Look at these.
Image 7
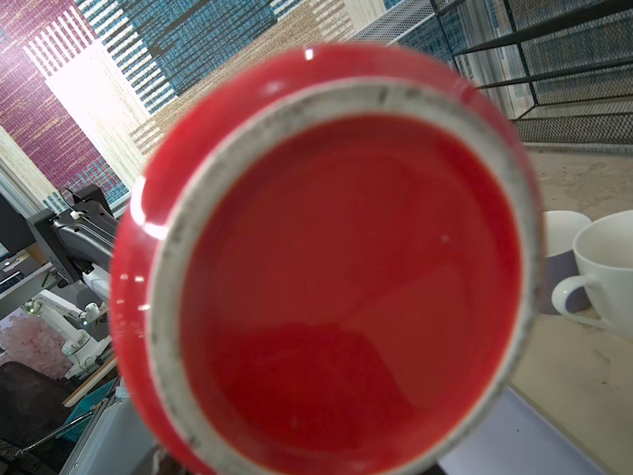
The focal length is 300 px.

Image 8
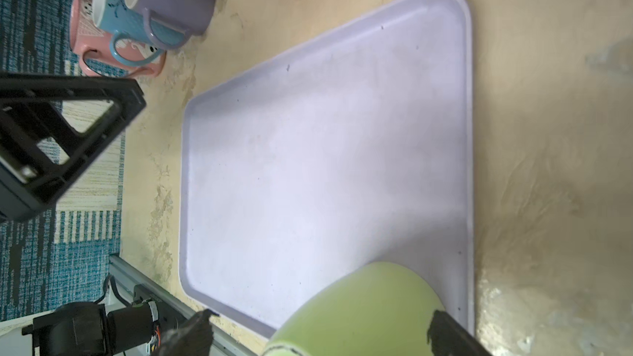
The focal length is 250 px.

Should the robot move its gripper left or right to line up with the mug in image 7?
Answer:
Right.
